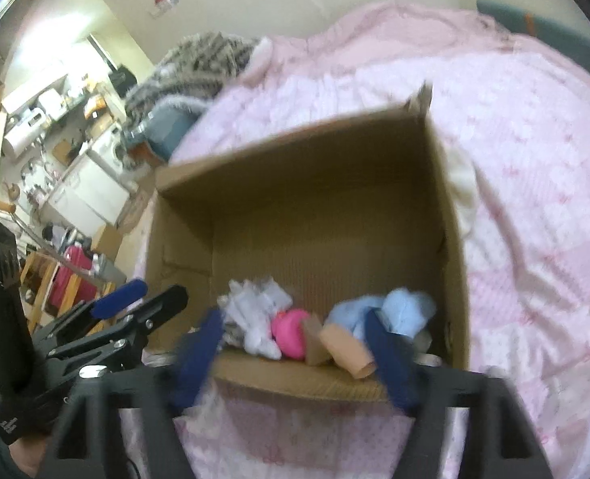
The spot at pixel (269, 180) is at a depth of 10 inches.
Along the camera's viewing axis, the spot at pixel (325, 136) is 7 inches out.
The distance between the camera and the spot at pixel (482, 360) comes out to 6 inches.
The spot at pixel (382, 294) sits 9 inches from the camera.
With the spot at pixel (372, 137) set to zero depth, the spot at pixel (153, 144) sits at 12 inches.
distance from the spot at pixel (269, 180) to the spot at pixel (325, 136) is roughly 3 inches
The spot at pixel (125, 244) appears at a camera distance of 71 inches.
